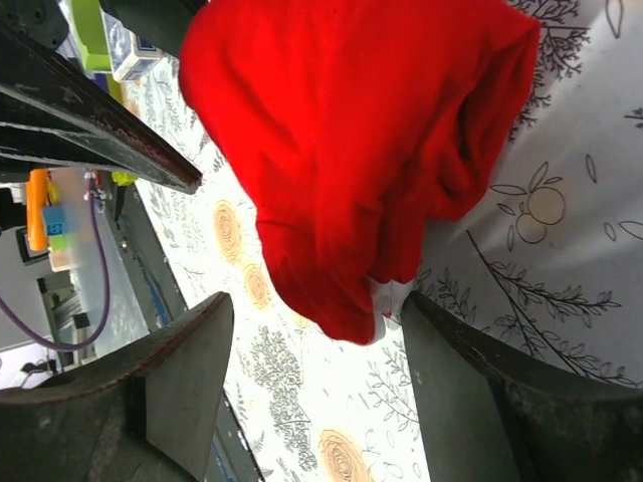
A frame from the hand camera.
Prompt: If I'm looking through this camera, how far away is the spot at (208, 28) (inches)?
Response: Depth: 5.2 inches.

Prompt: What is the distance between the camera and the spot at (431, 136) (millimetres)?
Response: Depth: 100 millimetres.

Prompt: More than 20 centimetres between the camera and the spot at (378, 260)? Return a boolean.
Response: False

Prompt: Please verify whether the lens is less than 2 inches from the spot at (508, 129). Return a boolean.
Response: False

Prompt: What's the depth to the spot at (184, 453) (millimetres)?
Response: That's 94 millimetres.

